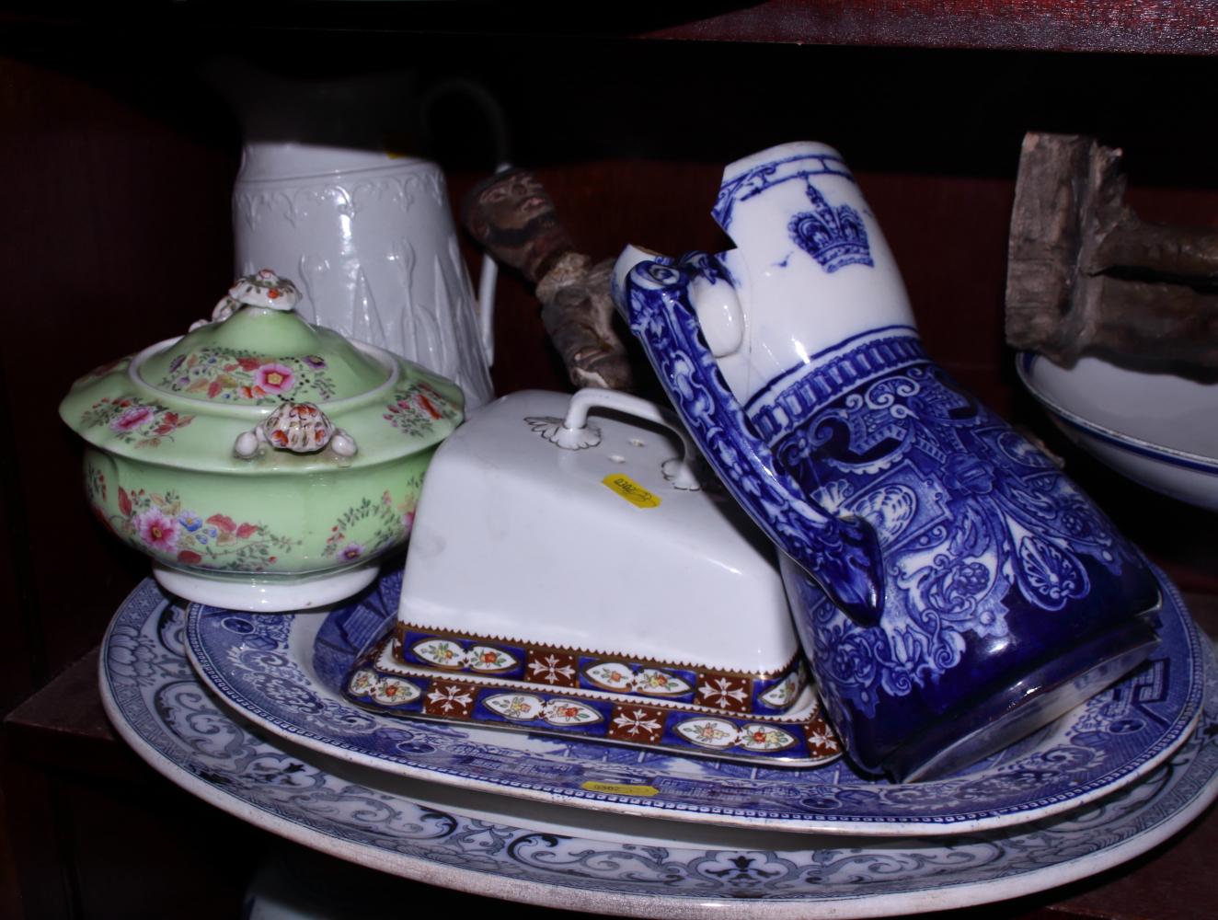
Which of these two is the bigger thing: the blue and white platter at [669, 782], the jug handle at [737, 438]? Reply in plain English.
Probably the blue and white platter.
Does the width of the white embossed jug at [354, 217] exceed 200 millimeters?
no
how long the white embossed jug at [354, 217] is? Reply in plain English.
Probably 228 millimeters.
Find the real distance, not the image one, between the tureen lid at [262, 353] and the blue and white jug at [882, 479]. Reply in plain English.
Straight line: 300 millimeters.
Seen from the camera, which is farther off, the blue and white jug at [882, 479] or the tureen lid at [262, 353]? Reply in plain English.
Farther: the tureen lid
